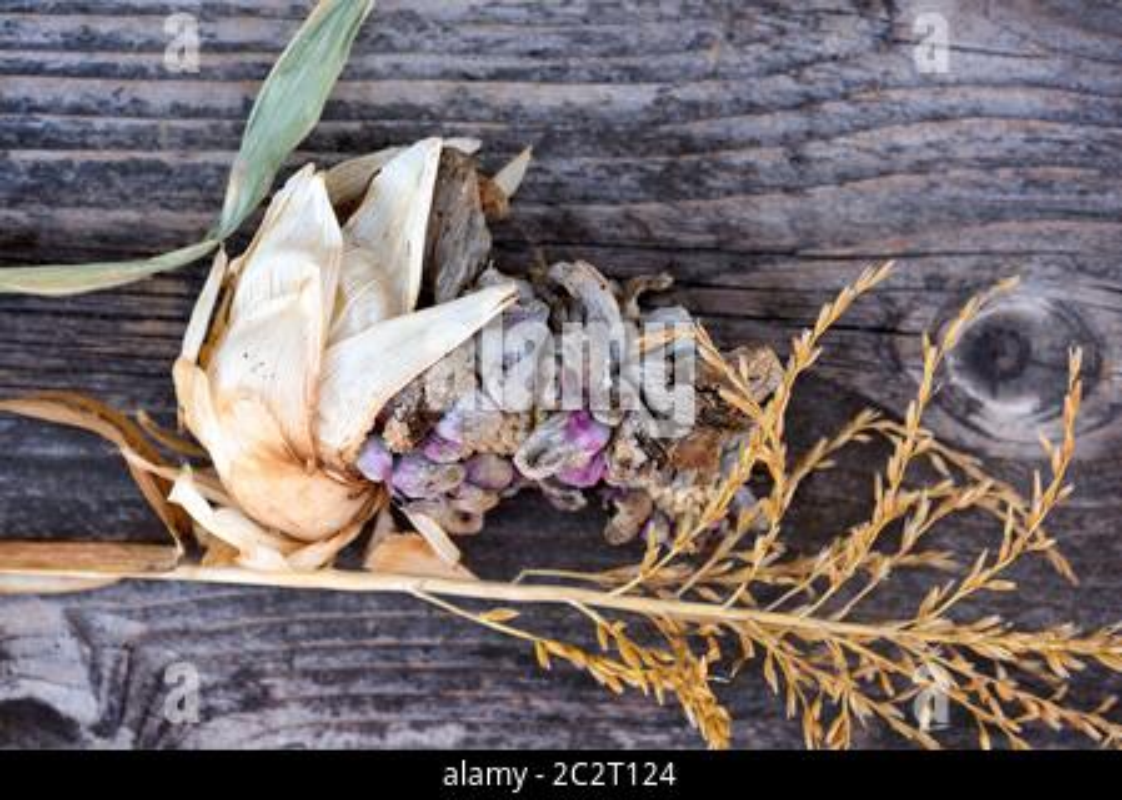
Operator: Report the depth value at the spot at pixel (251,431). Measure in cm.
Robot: 56.3
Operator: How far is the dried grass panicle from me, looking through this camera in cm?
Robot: 61.2
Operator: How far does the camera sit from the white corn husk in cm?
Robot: 55.1
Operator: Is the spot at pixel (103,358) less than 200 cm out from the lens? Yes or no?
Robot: Yes
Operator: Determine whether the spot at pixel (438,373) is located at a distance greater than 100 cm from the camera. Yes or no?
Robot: No
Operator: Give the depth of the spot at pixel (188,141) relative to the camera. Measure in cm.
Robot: 60.9
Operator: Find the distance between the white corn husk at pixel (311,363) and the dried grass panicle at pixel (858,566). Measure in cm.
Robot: 16.7
